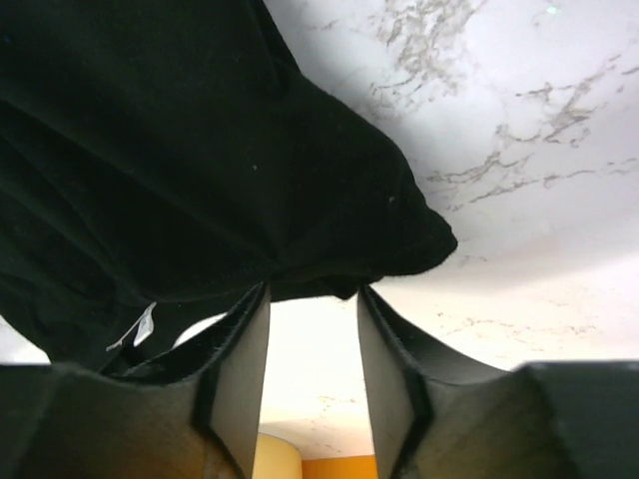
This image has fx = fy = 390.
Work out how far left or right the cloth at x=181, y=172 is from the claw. 3.9 cm left
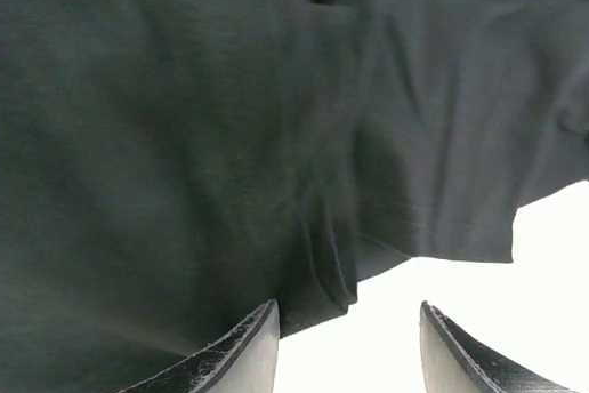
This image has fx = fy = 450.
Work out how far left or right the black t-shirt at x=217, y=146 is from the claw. 3.7 cm left
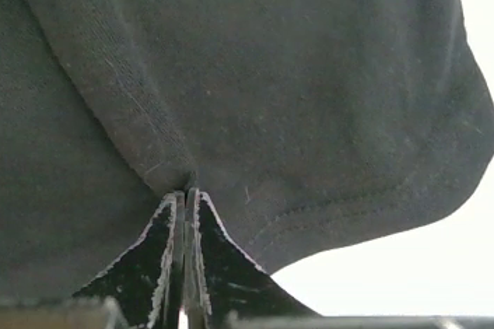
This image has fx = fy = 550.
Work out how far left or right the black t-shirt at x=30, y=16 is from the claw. 3.4 cm left
